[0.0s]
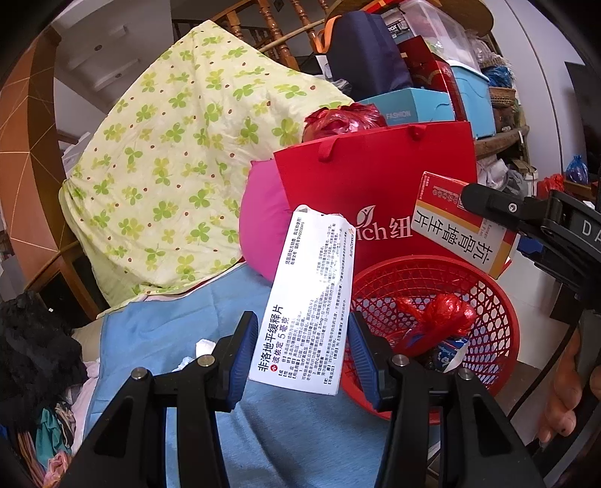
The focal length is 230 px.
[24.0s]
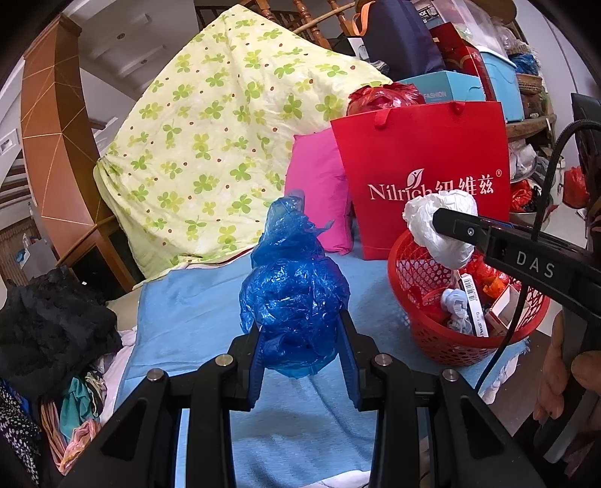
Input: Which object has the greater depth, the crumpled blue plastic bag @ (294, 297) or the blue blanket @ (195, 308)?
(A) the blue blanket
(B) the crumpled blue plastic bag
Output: A
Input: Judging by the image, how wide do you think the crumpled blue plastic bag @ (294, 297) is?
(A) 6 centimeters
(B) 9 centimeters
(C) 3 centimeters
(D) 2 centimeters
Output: A
